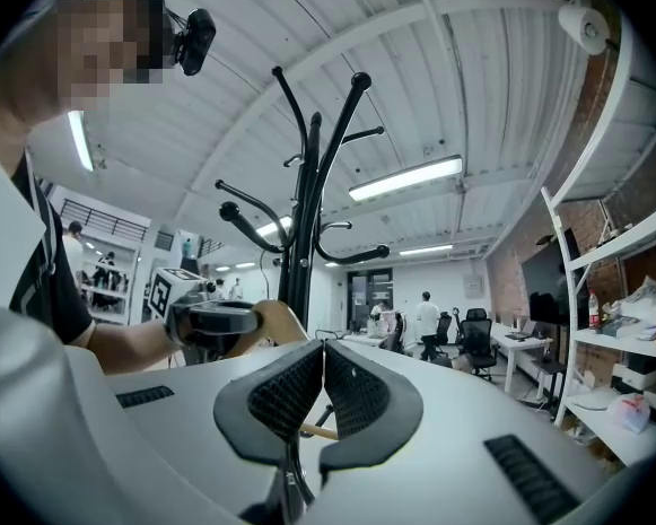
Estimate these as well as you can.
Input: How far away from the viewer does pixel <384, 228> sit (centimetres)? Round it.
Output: I'd estimate 356cm.
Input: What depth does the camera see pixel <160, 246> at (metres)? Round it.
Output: It's roughly 3.70m from the lens.
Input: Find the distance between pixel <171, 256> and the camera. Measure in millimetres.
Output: Depth: 3951mm.
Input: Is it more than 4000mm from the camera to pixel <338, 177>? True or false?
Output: False
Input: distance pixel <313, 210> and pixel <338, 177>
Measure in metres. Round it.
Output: Best guess: 2.17m.
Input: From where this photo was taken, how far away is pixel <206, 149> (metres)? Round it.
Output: Estimated at 1.54m.
